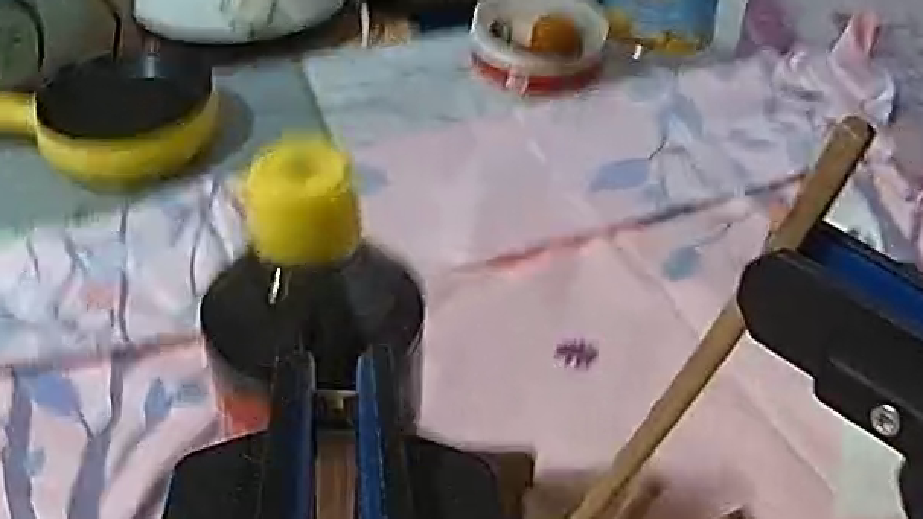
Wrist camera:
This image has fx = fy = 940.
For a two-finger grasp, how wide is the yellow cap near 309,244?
That'd be about 1.4 in.
